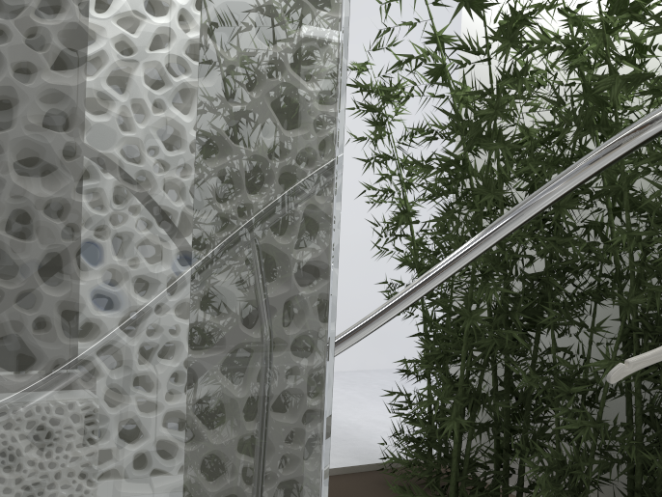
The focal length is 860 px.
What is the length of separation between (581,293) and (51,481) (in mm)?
3275

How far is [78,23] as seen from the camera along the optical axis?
142 centimetres

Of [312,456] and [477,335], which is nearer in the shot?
[312,456]

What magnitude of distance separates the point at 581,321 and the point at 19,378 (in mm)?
3269

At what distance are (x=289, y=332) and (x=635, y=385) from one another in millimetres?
2760

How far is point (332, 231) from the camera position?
1666 millimetres

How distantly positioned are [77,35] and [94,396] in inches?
23.6

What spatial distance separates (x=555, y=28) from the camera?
5286 mm

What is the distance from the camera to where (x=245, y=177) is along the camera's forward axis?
157 centimetres

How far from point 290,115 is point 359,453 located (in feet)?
16.0

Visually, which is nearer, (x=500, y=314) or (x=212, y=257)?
(x=212, y=257)

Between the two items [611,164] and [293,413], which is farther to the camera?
[611,164]

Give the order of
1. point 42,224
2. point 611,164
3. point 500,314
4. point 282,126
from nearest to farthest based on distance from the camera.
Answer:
point 42,224 < point 282,126 < point 611,164 < point 500,314

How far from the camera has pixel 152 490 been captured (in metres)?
1.51

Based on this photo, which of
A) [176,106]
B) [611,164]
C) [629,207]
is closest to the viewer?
[176,106]

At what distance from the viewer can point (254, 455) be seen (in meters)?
1.60

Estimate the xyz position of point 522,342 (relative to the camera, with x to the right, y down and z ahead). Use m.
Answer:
(0.90, 0.44, 4.02)

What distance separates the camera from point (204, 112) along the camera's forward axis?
1527mm

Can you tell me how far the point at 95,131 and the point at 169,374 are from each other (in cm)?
44

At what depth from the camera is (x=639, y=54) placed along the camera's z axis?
3570 mm

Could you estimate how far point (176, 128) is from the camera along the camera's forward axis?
4.93 ft

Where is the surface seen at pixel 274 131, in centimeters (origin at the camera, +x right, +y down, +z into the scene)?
(-10, -22, 160)

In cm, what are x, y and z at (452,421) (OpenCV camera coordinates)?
(58, 82, 405)
